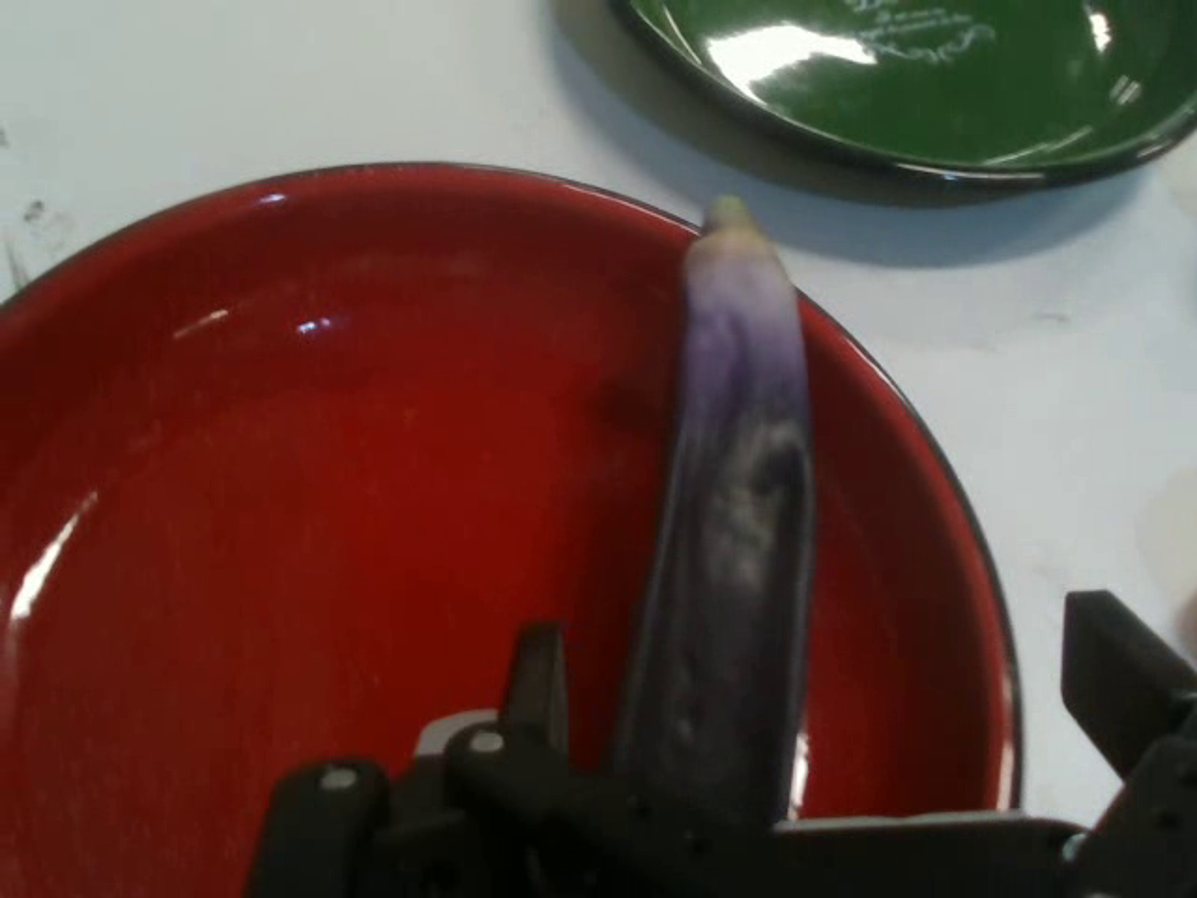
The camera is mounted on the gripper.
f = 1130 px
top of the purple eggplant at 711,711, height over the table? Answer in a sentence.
Its top is 5.4 cm up.
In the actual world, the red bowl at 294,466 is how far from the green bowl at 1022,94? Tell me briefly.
26.9 cm
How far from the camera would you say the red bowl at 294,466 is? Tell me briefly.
Close to 27.9 cm.
